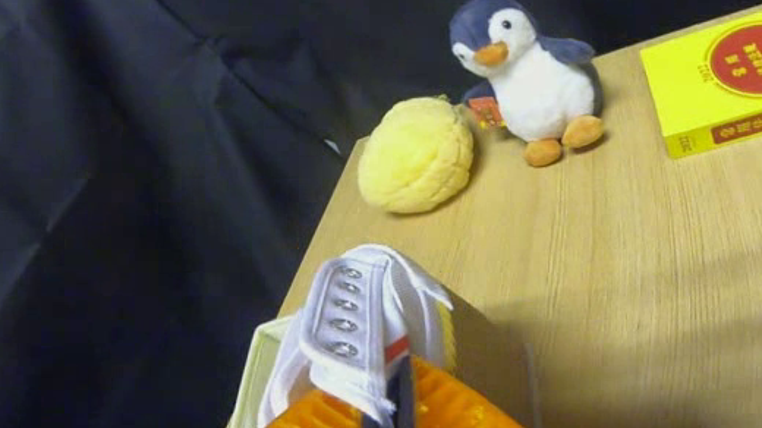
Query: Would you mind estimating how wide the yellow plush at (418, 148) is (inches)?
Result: 5.5
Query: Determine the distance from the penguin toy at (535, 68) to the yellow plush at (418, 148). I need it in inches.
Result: 7.1
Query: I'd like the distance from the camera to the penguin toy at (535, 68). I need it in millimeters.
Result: 521
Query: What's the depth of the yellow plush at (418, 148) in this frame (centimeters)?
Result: 58.9
